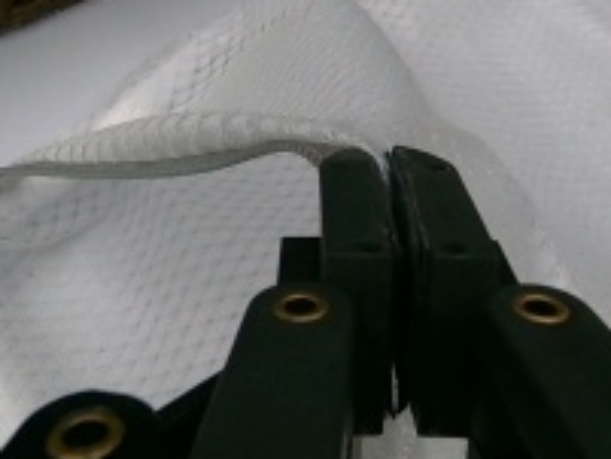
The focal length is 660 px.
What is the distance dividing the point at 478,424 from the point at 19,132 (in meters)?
0.225

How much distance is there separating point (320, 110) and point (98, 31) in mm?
104

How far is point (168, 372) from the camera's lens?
209 mm

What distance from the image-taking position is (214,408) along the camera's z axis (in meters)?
0.059

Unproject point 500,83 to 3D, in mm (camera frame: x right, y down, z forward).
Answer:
(86, -64, 285)

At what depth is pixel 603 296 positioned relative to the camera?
234 mm

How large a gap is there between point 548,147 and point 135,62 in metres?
0.176

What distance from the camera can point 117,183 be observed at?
0.778 feet

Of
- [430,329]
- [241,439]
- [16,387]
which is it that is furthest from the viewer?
[16,387]

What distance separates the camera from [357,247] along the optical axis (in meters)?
0.083

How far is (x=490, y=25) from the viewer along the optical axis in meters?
0.302

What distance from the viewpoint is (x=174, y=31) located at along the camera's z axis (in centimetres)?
28.5

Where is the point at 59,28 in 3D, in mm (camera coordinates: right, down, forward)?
(-105, -86, 279)

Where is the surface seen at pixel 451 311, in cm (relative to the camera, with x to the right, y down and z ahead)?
(1.8, 1.0, 8.0)

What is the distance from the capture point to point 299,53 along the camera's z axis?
28.0 centimetres

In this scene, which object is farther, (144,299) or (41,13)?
(41,13)

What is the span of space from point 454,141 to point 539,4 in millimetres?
106

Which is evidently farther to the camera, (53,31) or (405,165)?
(53,31)

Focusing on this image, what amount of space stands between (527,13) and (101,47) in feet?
0.648

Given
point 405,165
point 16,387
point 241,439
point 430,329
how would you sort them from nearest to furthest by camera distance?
point 241,439, point 430,329, point 405,165, point 16,387

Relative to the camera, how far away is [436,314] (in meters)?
0.080

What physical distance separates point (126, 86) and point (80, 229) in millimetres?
68
